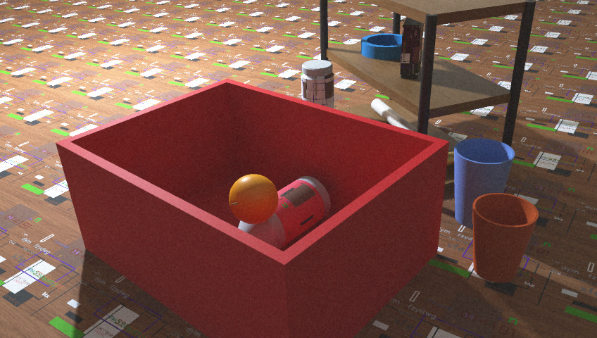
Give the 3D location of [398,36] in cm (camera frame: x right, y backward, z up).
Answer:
(19.5, -105.3, 26.0)

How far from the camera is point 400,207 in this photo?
23.73 inches

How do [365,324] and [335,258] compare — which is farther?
[365,324]

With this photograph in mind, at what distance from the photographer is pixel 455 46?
5.195ft

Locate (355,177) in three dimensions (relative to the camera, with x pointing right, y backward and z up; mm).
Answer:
(82, -764, -12)

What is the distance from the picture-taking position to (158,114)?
0.788 meters

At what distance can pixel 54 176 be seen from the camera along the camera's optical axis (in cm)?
97.0

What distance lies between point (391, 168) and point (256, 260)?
0.292 metres

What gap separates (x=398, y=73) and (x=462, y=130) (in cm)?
22.9

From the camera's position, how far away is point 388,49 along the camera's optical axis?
990mm

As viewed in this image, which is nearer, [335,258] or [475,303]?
[335,258]

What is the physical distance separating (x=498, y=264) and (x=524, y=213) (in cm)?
7.4

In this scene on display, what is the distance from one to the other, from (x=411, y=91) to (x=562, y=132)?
1.299 ft

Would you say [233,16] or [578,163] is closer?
[578,163]

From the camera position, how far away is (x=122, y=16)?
2.095m

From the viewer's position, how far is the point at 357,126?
725 millimetres

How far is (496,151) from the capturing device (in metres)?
0.779
